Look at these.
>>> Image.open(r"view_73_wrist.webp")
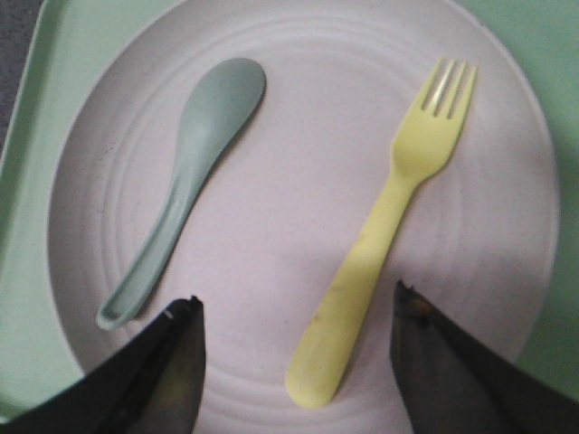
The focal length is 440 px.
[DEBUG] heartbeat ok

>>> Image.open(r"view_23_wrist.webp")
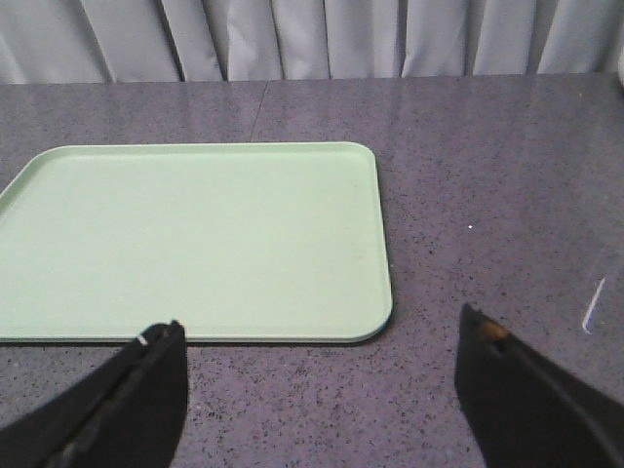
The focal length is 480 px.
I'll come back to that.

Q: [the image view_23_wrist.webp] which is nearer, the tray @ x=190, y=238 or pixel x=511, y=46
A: the tray @ x=190, y=238
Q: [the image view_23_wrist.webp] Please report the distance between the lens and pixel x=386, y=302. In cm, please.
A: 36 cm
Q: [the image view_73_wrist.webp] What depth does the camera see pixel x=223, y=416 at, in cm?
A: 20 cm
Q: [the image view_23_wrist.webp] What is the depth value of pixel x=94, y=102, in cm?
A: 68 cm
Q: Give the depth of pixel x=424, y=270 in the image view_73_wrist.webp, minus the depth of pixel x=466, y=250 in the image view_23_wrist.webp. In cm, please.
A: -22 cm
